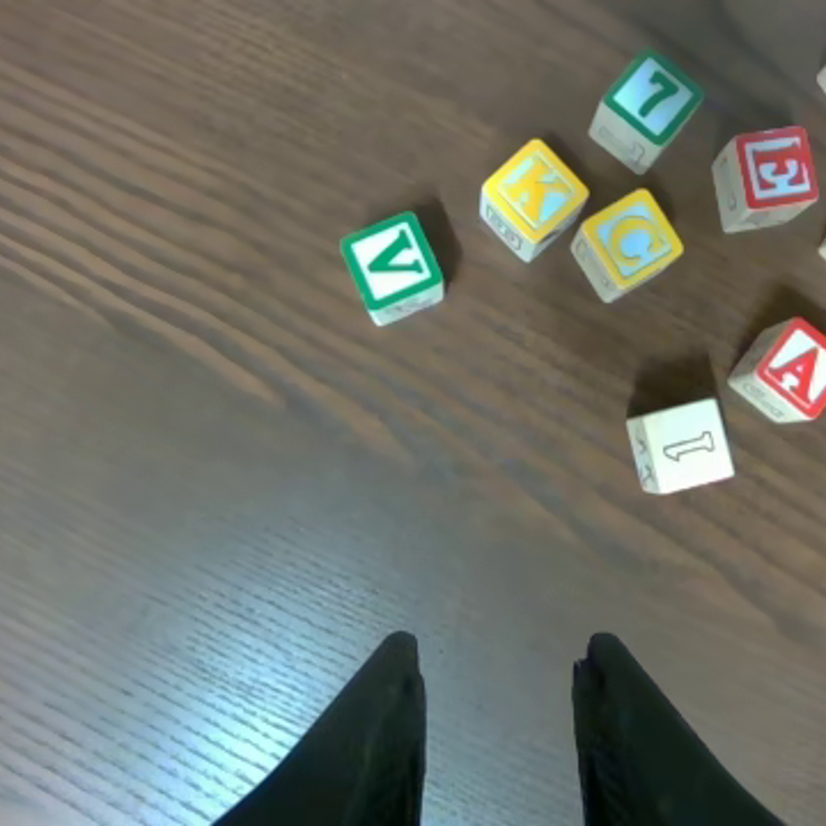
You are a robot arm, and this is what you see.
The photo places the pale block at (680,439) at a depth of 27.7 centimeters.
For the green-marked cube at (384,251), the width is 3.0 centimeters.
Going straight from the green-marked cube at (384,251) to the pale block at (680,439) covers 13.0 centimeters.
